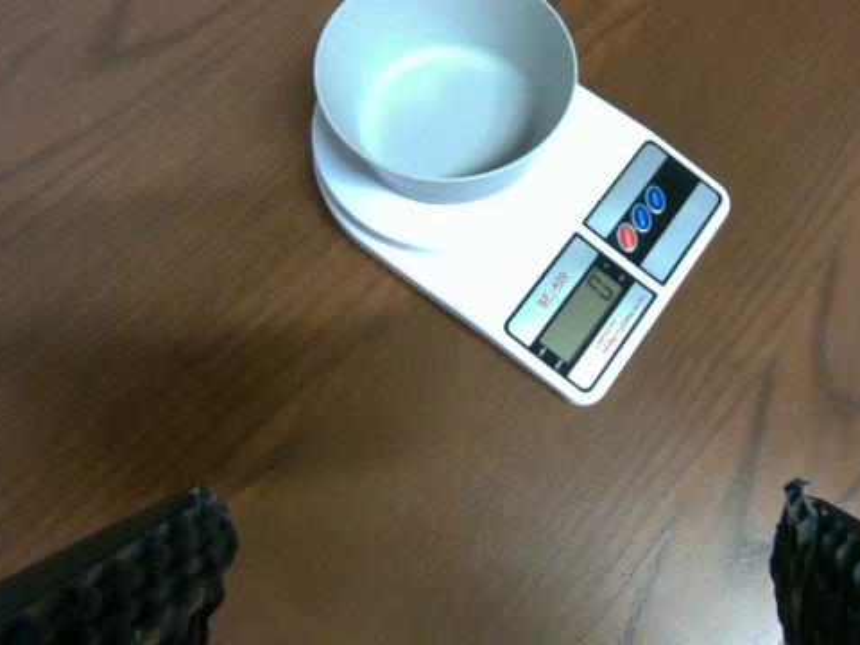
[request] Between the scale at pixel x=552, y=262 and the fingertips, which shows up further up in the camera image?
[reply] the scale at pixel x=552, y=262
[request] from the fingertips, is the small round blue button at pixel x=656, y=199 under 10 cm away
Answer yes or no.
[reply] no
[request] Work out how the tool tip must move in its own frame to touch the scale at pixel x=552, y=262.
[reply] right 2.4 cm, then down 3.5 cm, then forward 22.0 cm
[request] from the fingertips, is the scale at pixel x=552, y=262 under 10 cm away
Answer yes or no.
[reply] no
